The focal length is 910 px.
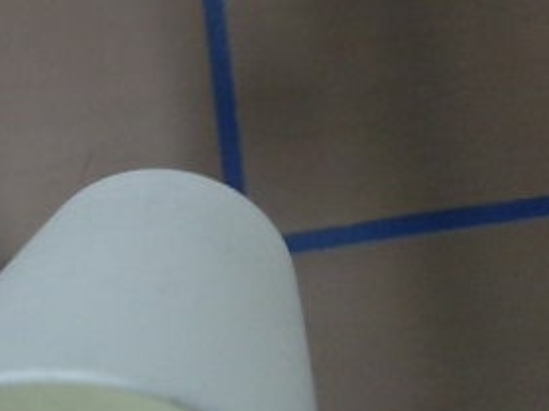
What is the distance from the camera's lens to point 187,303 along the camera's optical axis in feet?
0.477

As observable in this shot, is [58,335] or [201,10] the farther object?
[201,10]

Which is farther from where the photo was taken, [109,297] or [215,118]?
[215,118]

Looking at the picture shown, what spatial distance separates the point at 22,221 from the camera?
437 millimetres

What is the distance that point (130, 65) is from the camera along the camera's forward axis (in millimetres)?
436

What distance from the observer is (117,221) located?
0.545ft

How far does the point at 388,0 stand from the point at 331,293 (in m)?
0.146

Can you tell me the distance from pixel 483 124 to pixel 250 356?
33.2cm

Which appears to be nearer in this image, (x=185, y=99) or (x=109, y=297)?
(x=109, y=297)

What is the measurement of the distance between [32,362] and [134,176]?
0.071 meters

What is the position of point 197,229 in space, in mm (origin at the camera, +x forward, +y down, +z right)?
(169, 4, -14)

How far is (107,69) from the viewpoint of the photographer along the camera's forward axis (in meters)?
0.436

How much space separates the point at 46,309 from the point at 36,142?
309 millimetres

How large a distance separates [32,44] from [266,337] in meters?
0.317

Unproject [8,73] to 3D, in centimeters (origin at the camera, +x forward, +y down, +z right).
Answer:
(43.2, -6.3, -12.7)

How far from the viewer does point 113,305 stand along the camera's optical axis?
0.139m

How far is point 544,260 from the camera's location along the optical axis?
457 millimetres

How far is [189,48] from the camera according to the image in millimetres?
438

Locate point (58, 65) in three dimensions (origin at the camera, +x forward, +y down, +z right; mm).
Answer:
(434, -67, -104)

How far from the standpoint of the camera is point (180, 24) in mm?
437

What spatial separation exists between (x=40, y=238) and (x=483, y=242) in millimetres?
317
